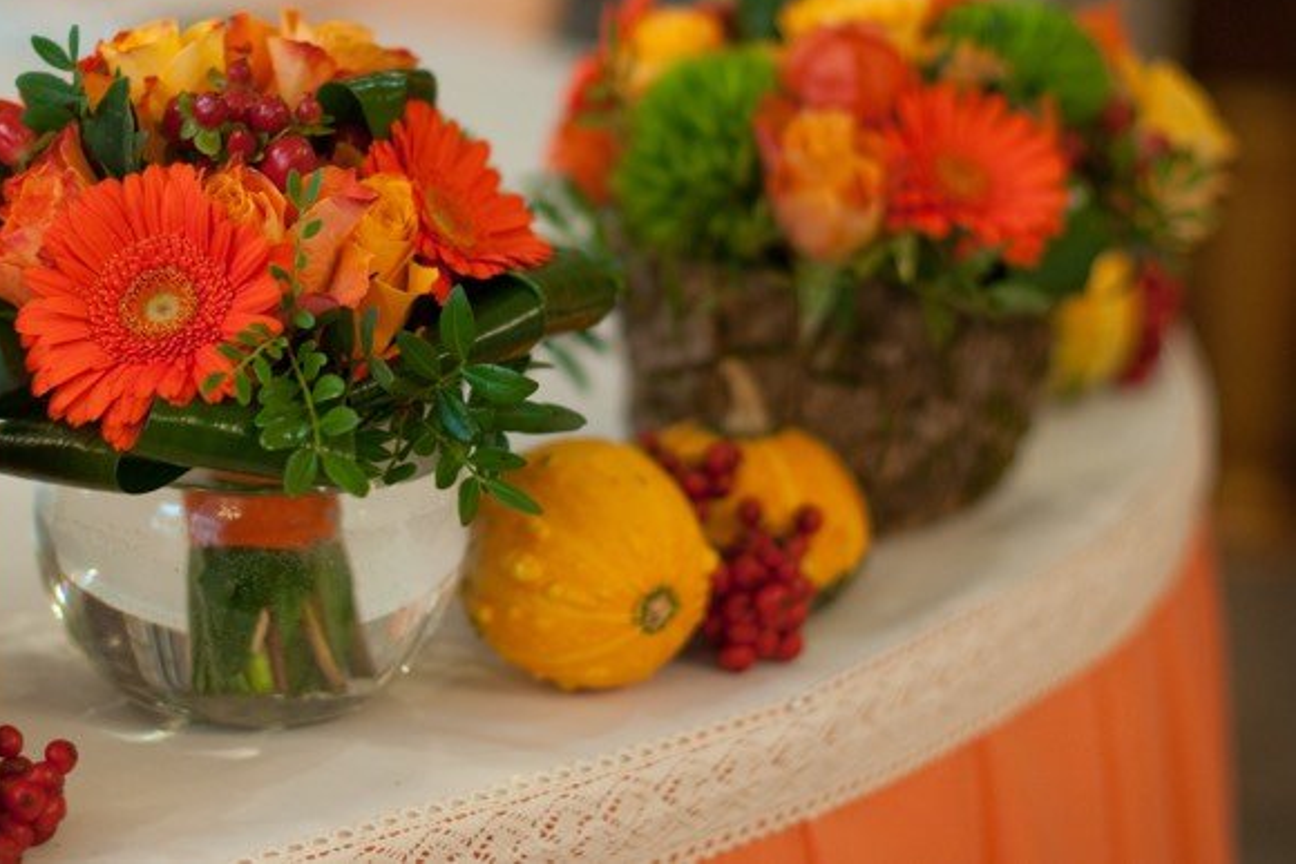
the glass bowl vase depth value (centimeters) = 106.3
the spot at (792,548) depth from viewpoint (centimeters) = 122.4
lens-to-floral centerpiece near (258,306) distance (centimeters) = 101.7
depth of the yellow gourd near (588,568) (centimeters) = 114.2
closer: the spot at (751,88) or the spot at (284,659) = spot at (284,659)
camera range to the spot at (932,168) (centimeters) = 128.8
